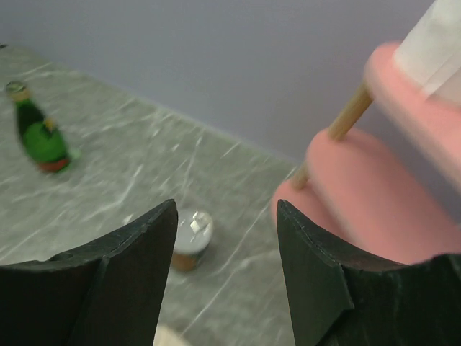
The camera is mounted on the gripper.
Query: How far is it, along the gripper's heading, from the fingertips to the cream paper-wrapped roll at (428, 57) (centimeters)? Round it. Tell me briefly.
Result: About 19 cm.
Query: How far left/right must the TCP travel to sit in line with the cream paper-wrapped roll at (428, 57) (centimeters)? Round it. Tell me briefly.
Result: Roughly 20 cm right for the cream paper-wrapped roll at (428, 57).
